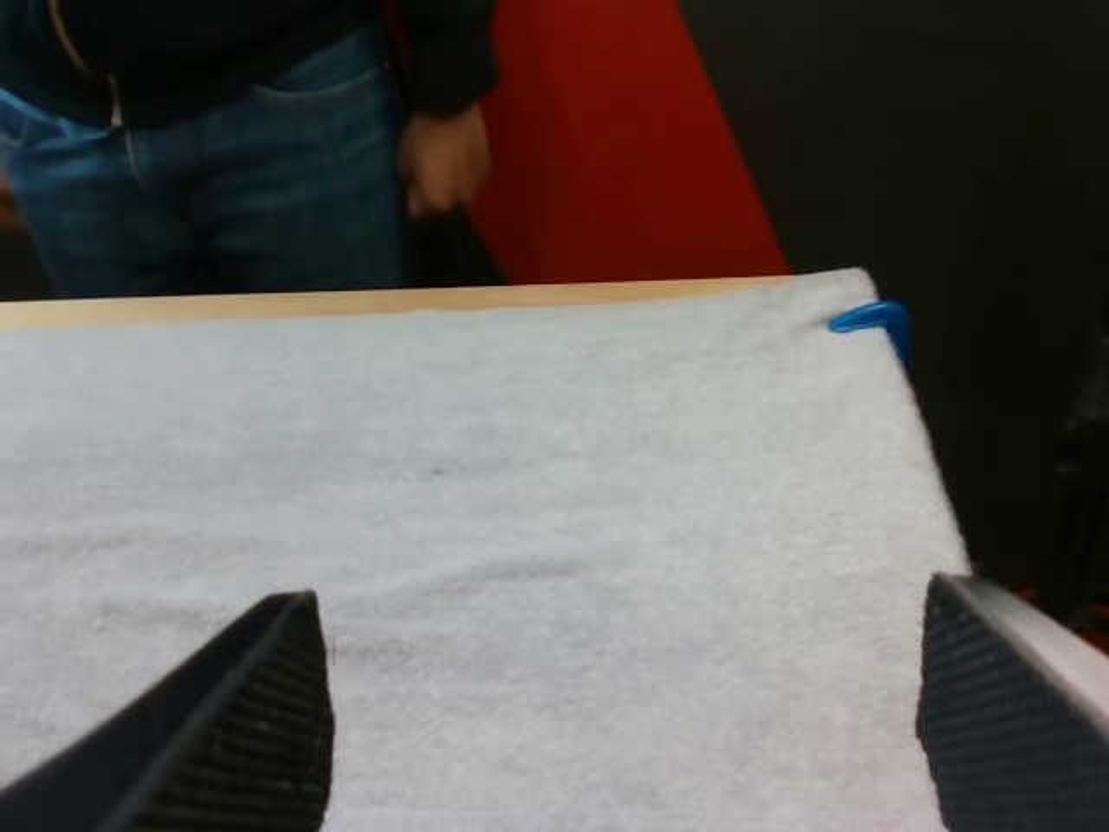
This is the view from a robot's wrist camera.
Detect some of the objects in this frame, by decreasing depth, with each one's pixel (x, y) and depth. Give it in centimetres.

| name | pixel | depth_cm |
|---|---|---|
| blue clip | [891, 316] | 74.6 |
| white cloth | [654, 565] | 57.1 |

